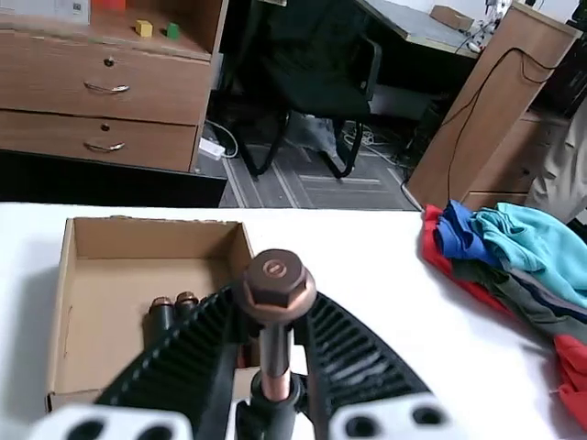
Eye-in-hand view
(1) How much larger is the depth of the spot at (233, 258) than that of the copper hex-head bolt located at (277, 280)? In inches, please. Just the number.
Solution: 12.1
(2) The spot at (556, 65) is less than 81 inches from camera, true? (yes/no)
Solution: Yes
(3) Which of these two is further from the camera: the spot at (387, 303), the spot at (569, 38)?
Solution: spot at (569, 38)
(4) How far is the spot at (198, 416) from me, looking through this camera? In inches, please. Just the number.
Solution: 3.0
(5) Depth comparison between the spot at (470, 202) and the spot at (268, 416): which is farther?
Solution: spot at (470, 202)
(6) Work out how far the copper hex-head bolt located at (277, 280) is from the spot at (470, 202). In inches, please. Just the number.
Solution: 78.4
